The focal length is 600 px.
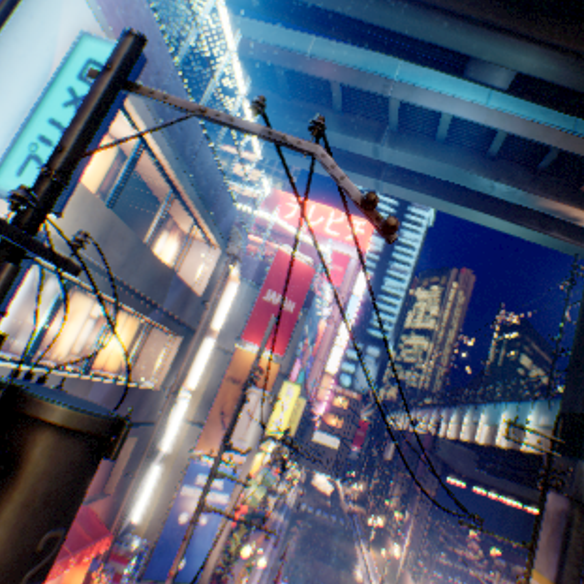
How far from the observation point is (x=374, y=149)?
118ft

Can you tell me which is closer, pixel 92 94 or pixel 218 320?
pixel 92 94

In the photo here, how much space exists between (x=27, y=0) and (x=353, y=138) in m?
29.7

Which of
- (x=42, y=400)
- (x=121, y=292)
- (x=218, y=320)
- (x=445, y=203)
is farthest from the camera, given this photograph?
(x=445, y=203)

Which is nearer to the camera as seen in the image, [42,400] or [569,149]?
[42,400]

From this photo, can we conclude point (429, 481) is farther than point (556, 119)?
Yes

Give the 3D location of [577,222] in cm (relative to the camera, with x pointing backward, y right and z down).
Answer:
(-3492, 1763, -427)

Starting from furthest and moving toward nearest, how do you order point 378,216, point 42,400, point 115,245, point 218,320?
point 218,320 > point 115,245 > point 378,216 > point 42,400

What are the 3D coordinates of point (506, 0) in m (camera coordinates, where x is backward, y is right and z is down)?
(-22.64, 8.99, -12.21)

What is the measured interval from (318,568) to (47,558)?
121 ft

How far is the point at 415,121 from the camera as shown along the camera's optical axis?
33897 millimetres

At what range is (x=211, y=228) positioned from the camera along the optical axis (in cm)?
1833

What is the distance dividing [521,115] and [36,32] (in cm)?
2893

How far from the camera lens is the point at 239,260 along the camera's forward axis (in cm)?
2149

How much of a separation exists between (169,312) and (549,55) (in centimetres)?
1846

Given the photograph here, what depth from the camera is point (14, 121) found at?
797 cm

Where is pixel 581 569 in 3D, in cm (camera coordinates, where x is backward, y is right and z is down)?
(-2199, 1025, 951)

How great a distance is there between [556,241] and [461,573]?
32388 millimetres

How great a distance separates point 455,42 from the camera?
2472 cm

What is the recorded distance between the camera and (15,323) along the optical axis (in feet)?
40.6

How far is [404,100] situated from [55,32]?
2666 centimetres

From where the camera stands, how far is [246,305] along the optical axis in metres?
27.3

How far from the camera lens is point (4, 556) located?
4.10 m
